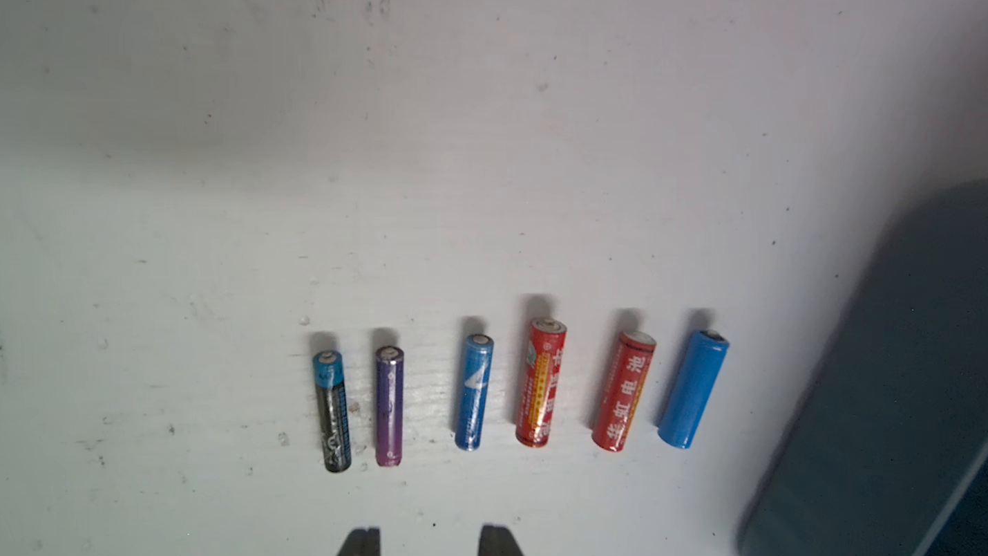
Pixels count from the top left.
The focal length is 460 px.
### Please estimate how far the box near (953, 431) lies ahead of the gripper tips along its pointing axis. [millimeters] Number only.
69

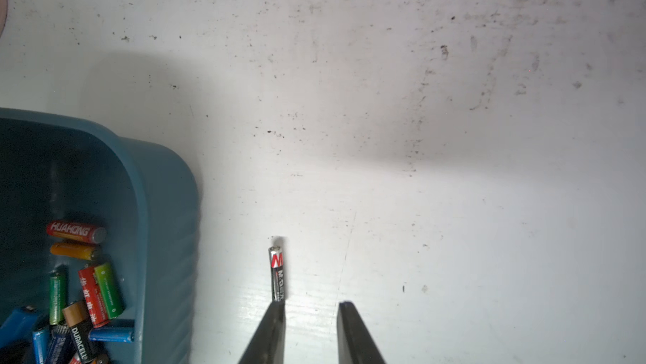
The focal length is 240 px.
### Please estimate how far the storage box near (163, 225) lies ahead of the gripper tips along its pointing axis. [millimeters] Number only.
51

